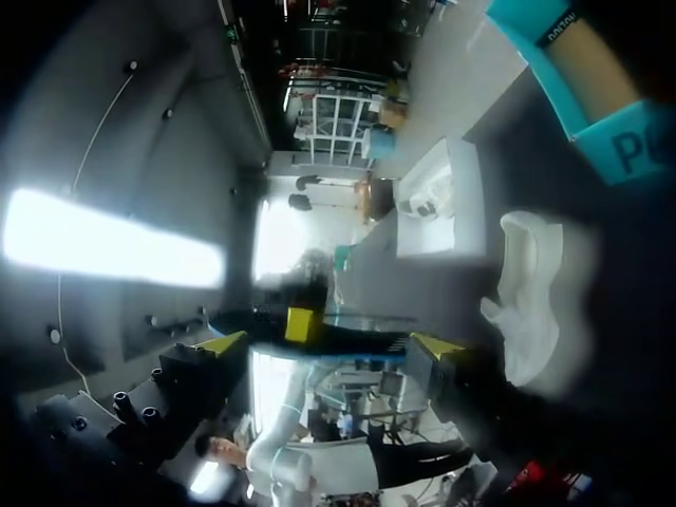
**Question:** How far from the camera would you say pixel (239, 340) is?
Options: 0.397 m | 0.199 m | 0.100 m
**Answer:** 0.100 m

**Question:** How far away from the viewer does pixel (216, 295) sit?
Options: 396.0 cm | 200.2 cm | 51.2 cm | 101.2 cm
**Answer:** 396.0 cm

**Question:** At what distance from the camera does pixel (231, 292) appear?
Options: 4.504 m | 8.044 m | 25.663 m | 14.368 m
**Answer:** 4.504 m

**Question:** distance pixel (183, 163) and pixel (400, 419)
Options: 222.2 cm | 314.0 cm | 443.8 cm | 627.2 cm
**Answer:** 443.8 cm

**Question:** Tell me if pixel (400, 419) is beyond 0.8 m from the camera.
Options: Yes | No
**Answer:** Yes

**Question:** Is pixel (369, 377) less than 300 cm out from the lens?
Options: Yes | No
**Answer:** Yes

